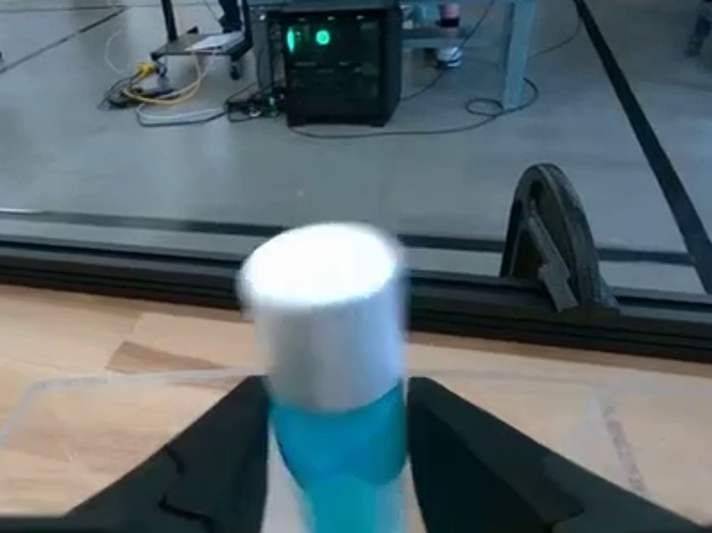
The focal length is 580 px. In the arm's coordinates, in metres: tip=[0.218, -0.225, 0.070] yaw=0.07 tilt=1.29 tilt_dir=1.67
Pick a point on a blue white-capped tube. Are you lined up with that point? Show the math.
Blue white-capped tube: pixel (333, 380)
Where the gripper would land if lowered vertically: (339, 399)
Error right in the image ≈ -0.001 m
Error up in the image ≈ -0.012 m (measured parallel to the ground, though from here the point appears above the landing spot)
Image right, in the arm's axes = (cos(yaw), sin(yaw)) = (cos(0.07), sin(0.07)) = (0.998, 0.070)
Image up, in the arm's axes = (-sin(yaw), cos(yaw)) = (-0.070, 0.998)
Move = error right · image right + error up · image up = -0.001 · (0.998, 0.070) + (-0.012) · (-0.070, 0.998) = (0.000, -0.012) m
Goal = tip + move = (0.218, -0.225) + (0.000, -0.012) = (0.218, -0.237) m
Length of the move = √(0.000² + (-0.012)²) = 0.012 m
Lined up (within 0.02 m)? 0.012 < 0.02, so yes
